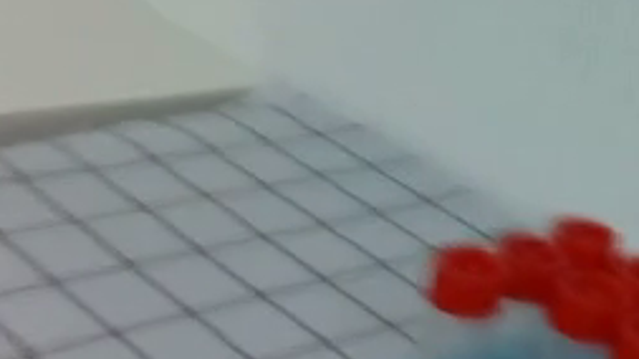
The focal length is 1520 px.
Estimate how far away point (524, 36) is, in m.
0.748
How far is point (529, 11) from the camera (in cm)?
74.6
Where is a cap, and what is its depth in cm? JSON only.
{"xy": [465, 271], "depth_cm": 48.7}
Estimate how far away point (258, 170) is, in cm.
73.8
